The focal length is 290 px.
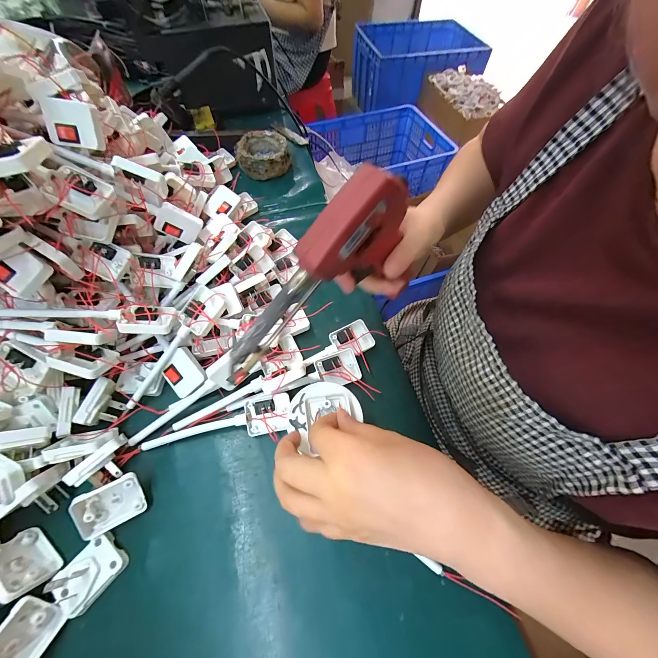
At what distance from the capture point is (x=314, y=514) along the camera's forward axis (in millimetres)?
181

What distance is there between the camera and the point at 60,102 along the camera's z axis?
259mm

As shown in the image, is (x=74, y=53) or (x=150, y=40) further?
(x=150, y=40)

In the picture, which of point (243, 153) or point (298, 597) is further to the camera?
point (243, 153)

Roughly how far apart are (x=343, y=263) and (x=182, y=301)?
0.24 m

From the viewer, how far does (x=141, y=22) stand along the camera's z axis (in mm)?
453

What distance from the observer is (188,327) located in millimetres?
308

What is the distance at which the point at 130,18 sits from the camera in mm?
445

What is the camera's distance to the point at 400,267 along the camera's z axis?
0.23 meters

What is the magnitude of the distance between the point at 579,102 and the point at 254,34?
1.852ft

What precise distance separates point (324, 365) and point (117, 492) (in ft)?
0.75

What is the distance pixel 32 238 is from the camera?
0.27 m

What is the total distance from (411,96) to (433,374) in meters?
1.90

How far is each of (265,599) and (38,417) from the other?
27.1 cm

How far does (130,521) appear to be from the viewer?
265 millimetres

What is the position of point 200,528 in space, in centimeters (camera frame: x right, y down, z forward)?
(-11.9, 18.4, 26.6)

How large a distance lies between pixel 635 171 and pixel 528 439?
0.17 meters

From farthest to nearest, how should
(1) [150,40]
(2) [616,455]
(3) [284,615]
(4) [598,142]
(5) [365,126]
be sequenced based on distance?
(5) [365,126], (1) [150,40], (3) [284,615], (4) [598,142], (2) [616,455]

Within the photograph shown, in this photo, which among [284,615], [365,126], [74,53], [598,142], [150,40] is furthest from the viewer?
[365,126]

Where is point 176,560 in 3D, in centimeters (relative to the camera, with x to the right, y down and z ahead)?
(-13.5, 20.5, 25.5)

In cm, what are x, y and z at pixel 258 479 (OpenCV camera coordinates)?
(-7.1, 15.0, 28.8)

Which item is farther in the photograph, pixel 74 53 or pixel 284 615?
pixel 74 53

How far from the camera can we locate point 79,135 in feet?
0.94
